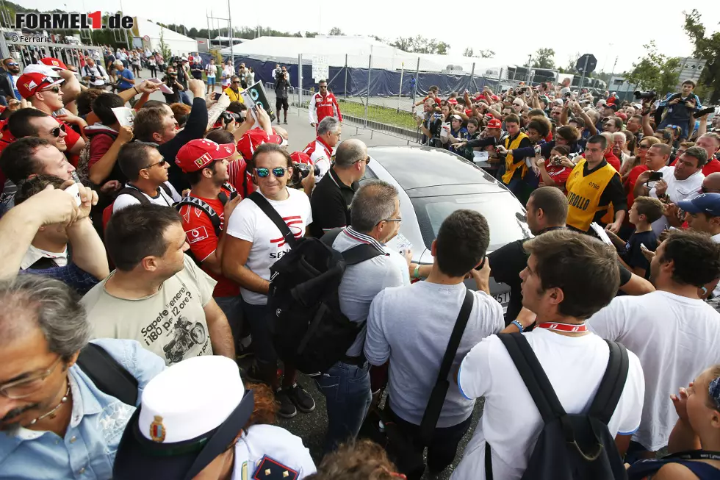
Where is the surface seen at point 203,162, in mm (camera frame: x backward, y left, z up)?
(-2717, 1131, 562)

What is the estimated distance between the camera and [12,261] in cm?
134

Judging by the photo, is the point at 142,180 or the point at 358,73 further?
the point at 358,73

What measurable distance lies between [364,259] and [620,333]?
1418 mm

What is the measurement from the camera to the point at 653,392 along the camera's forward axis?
2.01 metres

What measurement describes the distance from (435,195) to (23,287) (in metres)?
3.33

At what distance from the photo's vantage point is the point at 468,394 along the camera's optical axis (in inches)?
62.2

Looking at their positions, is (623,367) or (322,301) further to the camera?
(322,301)

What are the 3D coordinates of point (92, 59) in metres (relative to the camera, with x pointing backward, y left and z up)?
(-18.06, 12.81, 8.67)

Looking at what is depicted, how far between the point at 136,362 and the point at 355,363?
3.94ft

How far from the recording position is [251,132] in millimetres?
4531

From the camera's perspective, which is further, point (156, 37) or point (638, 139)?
point (156, 37)

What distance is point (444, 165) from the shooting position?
461 cm

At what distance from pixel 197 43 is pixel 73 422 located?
182 ft

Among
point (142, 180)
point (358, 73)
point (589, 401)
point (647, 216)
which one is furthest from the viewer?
point (358, 73)

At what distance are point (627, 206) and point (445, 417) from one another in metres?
3.90

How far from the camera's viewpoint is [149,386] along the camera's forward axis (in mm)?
1030

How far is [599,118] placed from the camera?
36.7ft

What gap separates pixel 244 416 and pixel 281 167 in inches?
79.1

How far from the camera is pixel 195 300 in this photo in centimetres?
204

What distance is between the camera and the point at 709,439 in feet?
4.33

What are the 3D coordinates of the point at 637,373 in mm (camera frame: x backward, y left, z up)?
(-1457, -1073, -517)

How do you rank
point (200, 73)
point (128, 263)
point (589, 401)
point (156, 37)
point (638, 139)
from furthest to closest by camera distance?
point (156, 37) > point (200, 73) > point (638, 139) > point (128, 263) > point (589, 401)
